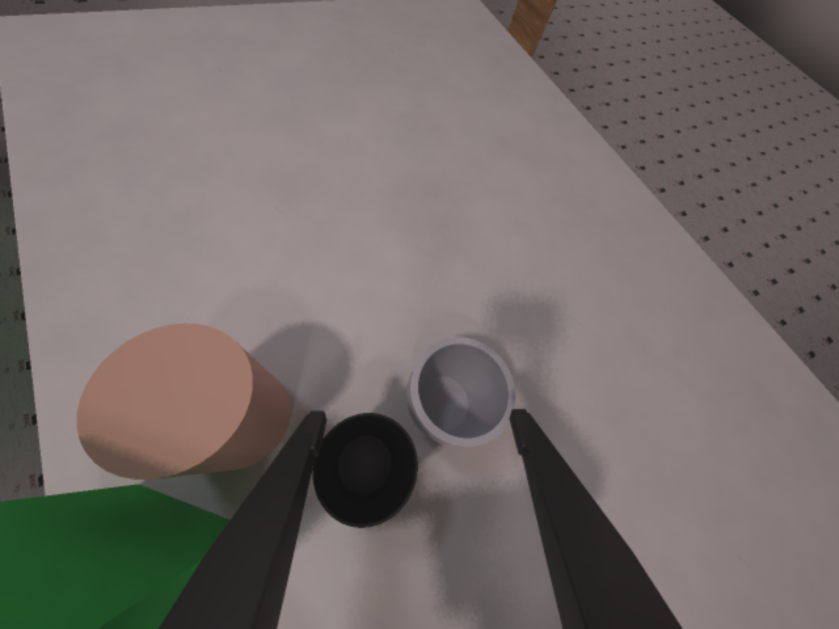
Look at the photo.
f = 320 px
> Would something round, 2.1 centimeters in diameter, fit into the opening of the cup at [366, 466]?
Yes
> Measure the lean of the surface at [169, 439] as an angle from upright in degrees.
90
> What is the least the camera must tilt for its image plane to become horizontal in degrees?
25
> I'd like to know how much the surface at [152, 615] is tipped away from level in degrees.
90
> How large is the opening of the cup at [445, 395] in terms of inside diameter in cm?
5.1
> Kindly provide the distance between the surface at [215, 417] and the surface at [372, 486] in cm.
10.8
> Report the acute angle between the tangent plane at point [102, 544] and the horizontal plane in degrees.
90
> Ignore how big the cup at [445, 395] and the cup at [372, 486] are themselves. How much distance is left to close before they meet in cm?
1.1
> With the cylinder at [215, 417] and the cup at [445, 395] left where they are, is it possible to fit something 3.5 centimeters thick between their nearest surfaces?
Yes
